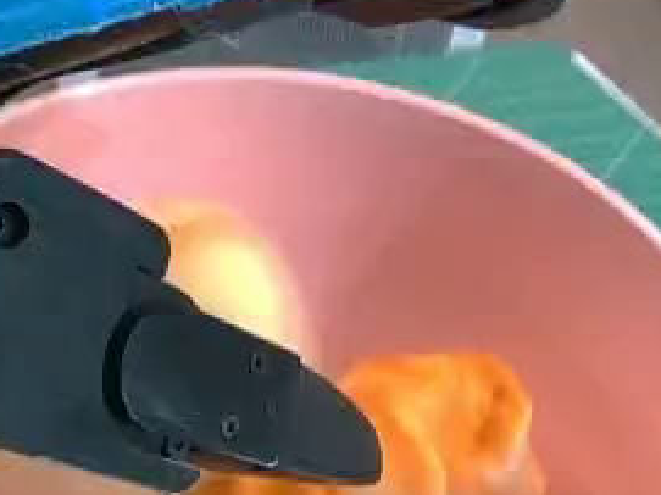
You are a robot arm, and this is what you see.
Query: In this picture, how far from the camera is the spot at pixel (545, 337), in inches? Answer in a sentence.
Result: The depth of the spot at pixel (545, 337) is 9.4 inches.
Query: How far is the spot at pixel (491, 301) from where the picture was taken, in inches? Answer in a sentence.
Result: Relative to the camera, the spot at pixel (491, 301) sits at a depth of 9.9 inches.
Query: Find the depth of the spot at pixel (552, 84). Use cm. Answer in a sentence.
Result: The range from the camera to the spot at pixel (552, 84) is 47.3 centimeters.
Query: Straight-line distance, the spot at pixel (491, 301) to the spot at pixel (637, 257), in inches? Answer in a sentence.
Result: Between the spot at pixel (491, 301) and the spot at pixel (637, 257), the distance is 1.7 inches.
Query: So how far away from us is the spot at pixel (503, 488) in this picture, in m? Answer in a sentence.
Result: The camera is separated from the spot at pixel (503, 488) by 0.206 meters.
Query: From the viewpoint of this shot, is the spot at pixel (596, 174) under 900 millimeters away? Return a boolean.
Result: True
